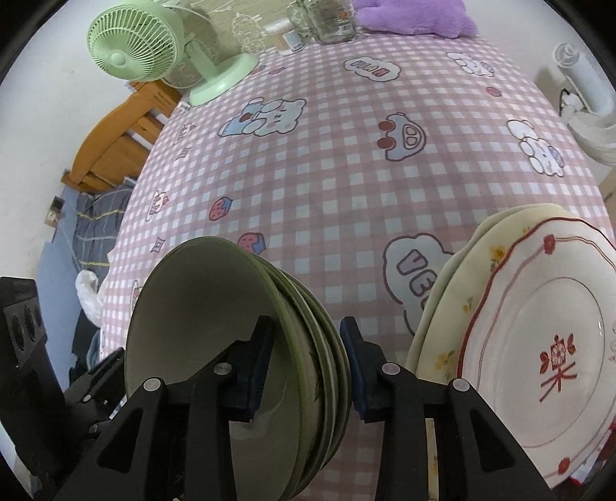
I need the actual distance from the point at (x=400, y=302) to the point at (x=231, y=139), not the on-screen one. Approx. 0.277 meters.
closer one? the point at (x=231, y=139) / the point at (x=399, y=120) The point at (x=399, y=120).
how far away is the point at (x=389, y=449) from the camera in this shot Approx. 0.044 meters.
Is the point at (x=229, y=318) nearer to the camera than the point at (x=417, y=158), or the other way round? The point at (x=229, y=318).
For this image, determine the depth of the point at (x=400, y=302). Approx. 0.150 meters.
Can you tell how far the point at (x=497, y=185) is from the camera? Approx. 0.141 meters.
How distant is the point at (x=417, y=158) from the point at (x=497, y=185)? Approx. 0.075 meters.
